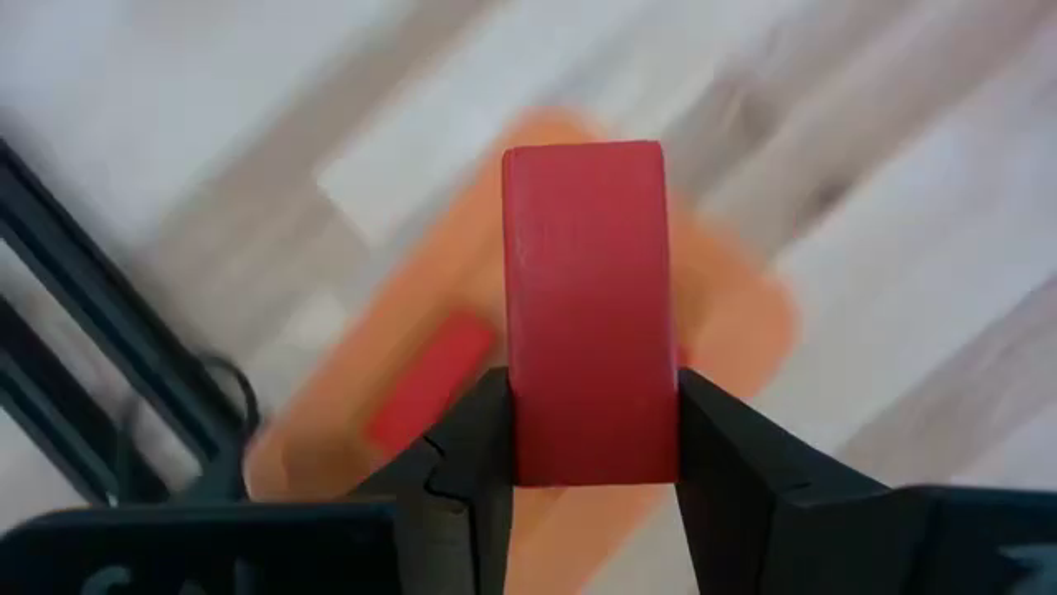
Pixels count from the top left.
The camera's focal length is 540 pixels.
Jaw opening for the red block at pixel (585, 220)? Report lengths in inches. Number only.
Answer: 1.1
What length does the red block at pixel (585, 220) have? Report lengths in inches. Number only.
Answer: 2.4
